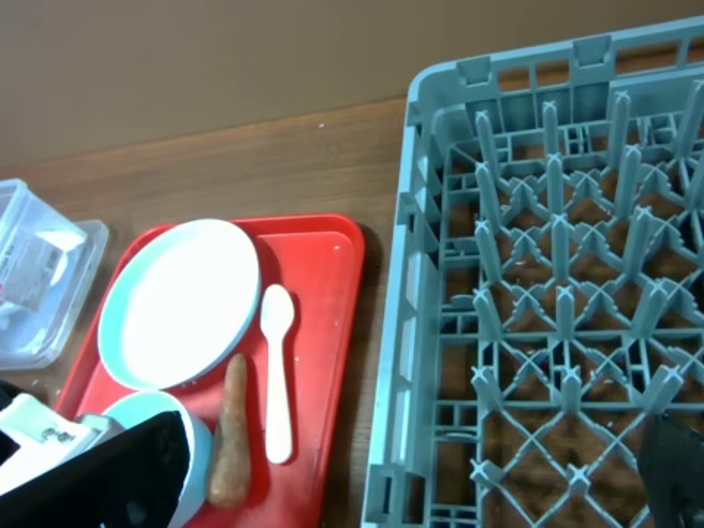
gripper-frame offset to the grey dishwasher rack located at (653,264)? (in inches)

Right 7.4 inches, down 3.3 inches, forward 10.6 inches.

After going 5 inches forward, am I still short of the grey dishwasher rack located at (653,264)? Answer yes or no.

Yes.

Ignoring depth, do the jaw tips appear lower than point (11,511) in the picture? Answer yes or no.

No.

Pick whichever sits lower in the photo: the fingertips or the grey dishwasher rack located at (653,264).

The fingertips.

